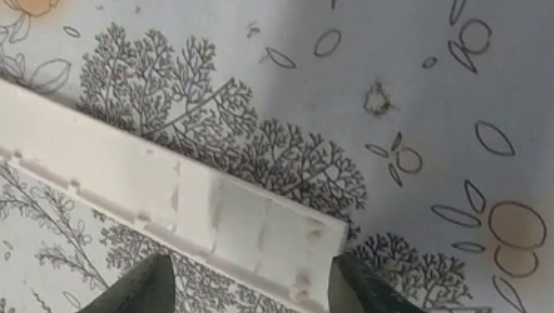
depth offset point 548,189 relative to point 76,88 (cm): -6.0
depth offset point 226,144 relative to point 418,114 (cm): 2.9
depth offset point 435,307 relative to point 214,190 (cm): -2.2
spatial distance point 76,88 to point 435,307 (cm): 11.3
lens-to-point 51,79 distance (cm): 18.6
